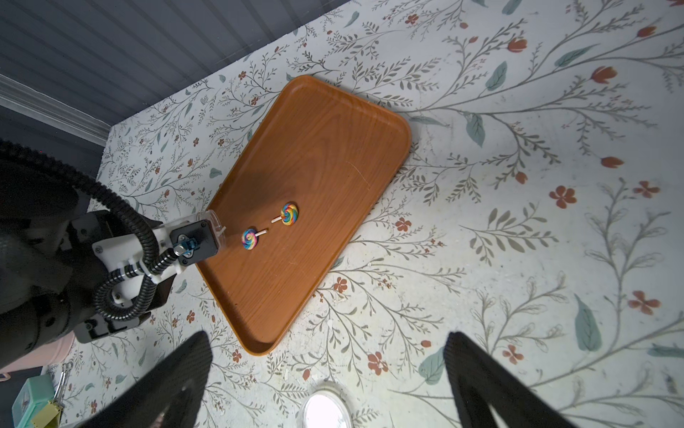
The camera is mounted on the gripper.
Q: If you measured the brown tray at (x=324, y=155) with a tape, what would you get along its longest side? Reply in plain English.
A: 30.7 cm, roughly.
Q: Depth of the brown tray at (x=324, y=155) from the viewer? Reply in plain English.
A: It's about 30.7 cm away.
